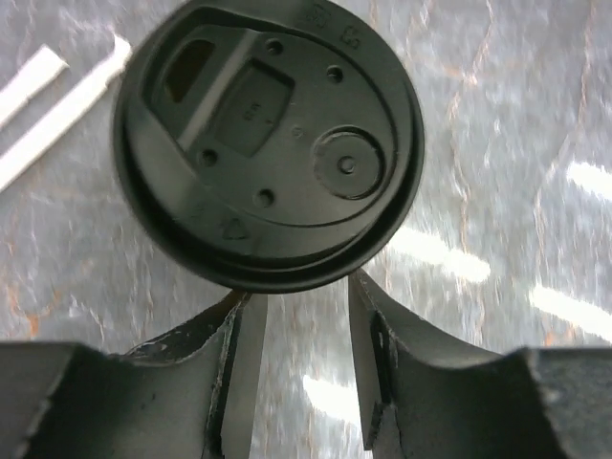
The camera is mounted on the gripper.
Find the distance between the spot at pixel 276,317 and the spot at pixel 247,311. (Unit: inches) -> roughly 3.7 in
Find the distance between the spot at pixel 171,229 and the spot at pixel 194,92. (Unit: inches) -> roughly 1.3 in
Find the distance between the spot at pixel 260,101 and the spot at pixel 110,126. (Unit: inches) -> roughly 5.2 in
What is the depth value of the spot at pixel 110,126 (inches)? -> Estimated at 7.4 in.
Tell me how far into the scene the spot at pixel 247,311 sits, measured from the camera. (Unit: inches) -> Around 4.0 in.
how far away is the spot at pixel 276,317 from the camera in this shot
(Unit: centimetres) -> I'd estimate 19.3 cm.
